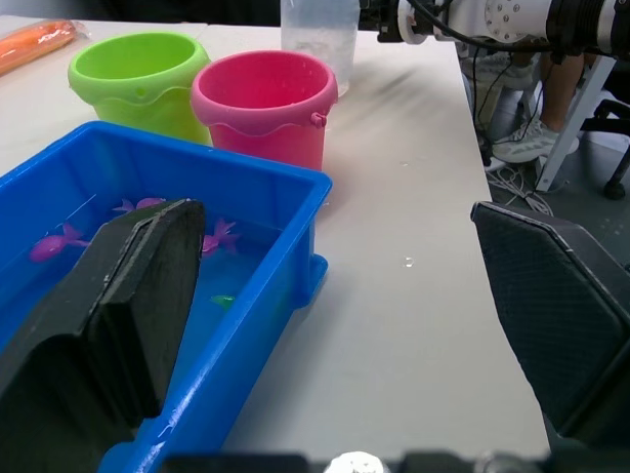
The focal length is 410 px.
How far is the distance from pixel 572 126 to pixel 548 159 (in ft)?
0.420

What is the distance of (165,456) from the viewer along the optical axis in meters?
0.132

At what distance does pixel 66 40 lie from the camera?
60.3 centimetres

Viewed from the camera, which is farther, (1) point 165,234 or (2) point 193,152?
(2) point 193,152

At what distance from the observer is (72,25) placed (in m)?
0.619

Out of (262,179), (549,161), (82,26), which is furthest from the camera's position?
(549,161)

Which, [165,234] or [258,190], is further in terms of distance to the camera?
[258,190]

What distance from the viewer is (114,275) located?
0.200 ft

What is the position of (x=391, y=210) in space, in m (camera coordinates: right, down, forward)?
(0.062, -0.021, 0.324)

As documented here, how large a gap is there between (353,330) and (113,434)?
19.1 centimetres

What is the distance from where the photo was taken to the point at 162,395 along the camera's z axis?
0.071 metres

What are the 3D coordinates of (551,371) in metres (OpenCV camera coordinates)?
(0.042, 0.024, 0.071)

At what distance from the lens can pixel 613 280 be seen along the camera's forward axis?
0.201 feet

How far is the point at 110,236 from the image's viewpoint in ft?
0.225

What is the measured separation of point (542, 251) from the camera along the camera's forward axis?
0.072 m

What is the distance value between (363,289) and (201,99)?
17.4cm

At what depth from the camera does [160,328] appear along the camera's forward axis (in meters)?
0.069

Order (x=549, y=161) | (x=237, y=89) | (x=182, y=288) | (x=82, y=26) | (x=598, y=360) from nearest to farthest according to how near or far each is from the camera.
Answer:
(x=598, y=360) < (x=182, y=288) < (x=237, y=89) < (x=82, y=26) < (x=549, y=161)

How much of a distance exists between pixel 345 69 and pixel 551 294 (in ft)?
1.380

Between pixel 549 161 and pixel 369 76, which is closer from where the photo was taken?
pixel 369 76

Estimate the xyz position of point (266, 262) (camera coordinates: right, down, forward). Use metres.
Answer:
(-0.023, 0.012, 0.188)

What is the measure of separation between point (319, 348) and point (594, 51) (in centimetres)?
33.2

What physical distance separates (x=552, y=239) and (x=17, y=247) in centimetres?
29.7
